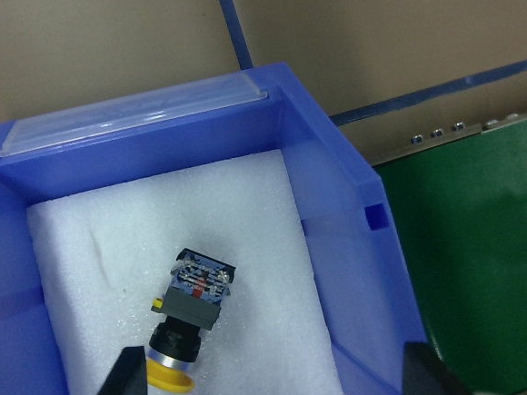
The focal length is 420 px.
axial distance tip to the green conveyor belt: 3.8 inches
the green conveyor belt offset above or below gripper aim (wrist camera): 2.1 inches up
the green conveyor belt lateral displacement: 4.6 inches to the right
